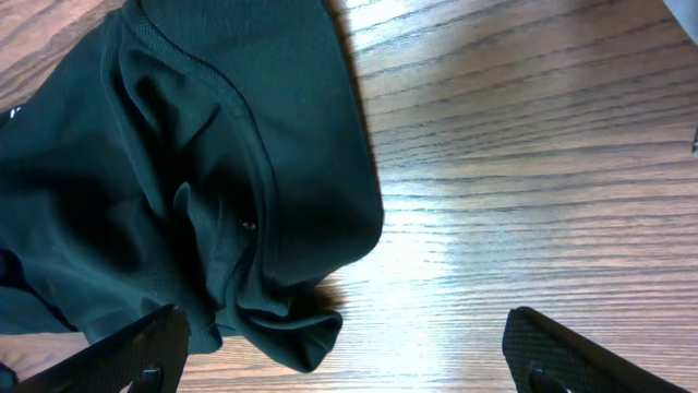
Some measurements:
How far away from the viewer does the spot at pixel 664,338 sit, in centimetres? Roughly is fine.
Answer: About 19 cm.
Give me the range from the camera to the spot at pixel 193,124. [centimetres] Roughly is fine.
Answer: The depth is 18 cm.
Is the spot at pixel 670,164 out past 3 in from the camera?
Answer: Yes.
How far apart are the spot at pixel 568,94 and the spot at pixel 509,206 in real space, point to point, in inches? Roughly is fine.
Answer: Around 2 in, point to point.
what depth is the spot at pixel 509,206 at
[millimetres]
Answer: It's roughly 176 mm from the lens.
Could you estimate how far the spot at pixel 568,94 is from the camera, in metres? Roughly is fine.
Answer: It's 0.15 m away.
